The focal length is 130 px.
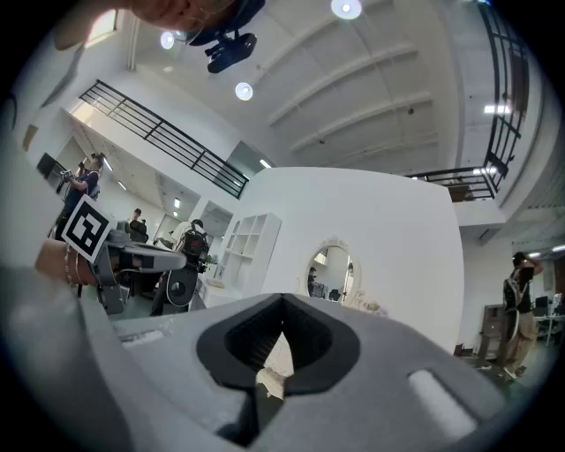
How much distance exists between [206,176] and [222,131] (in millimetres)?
1816

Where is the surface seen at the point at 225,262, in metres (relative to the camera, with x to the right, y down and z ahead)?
(-0.947, 0.598, 2.024)

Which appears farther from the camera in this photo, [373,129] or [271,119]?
[271,119]

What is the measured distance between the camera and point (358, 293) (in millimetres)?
869

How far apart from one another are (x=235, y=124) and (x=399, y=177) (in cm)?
504.6

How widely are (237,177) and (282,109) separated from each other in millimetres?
2891

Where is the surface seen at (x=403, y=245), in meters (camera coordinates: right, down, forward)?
(0.894, 0.150, 0.797)

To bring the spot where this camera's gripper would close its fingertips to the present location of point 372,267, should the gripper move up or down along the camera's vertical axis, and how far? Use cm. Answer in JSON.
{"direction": "down", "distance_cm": 26.4}

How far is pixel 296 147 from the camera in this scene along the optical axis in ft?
16.070

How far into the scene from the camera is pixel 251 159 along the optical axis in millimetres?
4704

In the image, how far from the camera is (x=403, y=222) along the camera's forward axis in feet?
2.820

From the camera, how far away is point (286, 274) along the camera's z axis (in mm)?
1445

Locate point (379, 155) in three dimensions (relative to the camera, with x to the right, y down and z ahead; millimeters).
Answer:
(3462, -2552, 3902)

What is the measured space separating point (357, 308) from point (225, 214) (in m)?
4.030

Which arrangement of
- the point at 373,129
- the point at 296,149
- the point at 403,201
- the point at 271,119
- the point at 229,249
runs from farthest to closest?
1. the point at 296,149
2. the point at 271,119
3. the point at 373,129
4. the point at 229,249
5. the point at 403,201

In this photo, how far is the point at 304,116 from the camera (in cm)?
379.9

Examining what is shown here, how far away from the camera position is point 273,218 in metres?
1.846

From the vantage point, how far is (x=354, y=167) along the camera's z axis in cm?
467.3

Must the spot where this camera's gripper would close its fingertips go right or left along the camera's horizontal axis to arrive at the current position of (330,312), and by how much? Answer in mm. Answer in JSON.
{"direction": "right", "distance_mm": 37}

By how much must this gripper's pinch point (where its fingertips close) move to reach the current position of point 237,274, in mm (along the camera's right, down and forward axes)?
(-738, 715, 1881)

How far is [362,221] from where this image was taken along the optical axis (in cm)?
111.7

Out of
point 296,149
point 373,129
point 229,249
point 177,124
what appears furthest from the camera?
point 296,149

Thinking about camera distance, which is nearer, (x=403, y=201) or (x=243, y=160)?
(x=403, y=201)

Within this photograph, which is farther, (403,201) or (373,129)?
(373,129)

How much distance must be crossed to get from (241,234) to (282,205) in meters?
0.811

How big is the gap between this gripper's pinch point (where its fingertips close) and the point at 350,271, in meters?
1.134

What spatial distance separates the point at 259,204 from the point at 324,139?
3722mm
